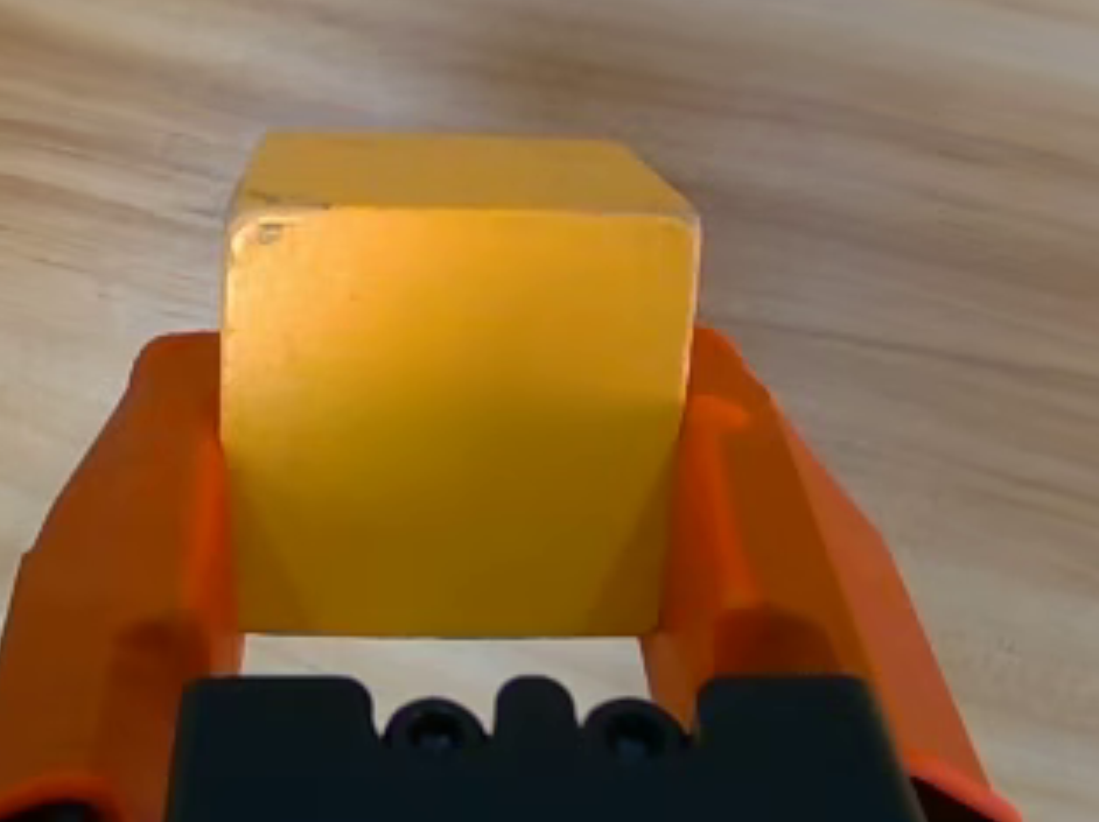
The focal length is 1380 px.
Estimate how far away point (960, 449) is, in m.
0.259
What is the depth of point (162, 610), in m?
0.102
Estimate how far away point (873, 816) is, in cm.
7.3
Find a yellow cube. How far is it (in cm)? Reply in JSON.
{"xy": [460, 316], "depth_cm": 12.1}
